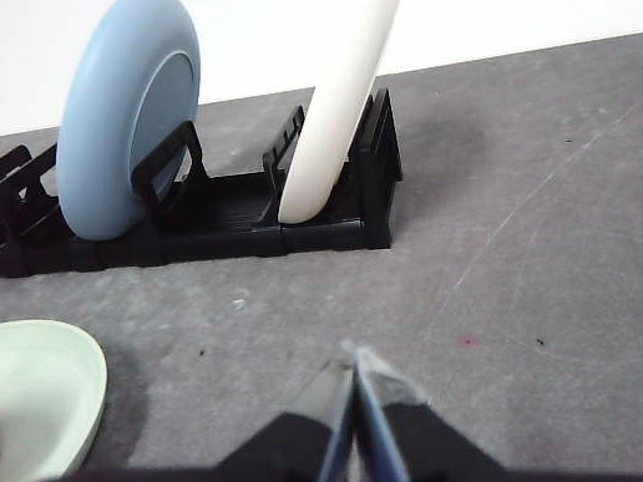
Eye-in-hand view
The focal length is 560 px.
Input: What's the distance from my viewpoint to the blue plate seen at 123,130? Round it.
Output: About 15 inches
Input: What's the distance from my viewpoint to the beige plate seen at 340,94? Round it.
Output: About 12 inches
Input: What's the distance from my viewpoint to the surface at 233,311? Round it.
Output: About 15 inches
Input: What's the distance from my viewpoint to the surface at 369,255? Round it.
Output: About 15 inches
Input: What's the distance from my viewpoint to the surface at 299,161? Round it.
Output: About 13 inches
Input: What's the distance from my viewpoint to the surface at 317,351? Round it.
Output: About 13 inches
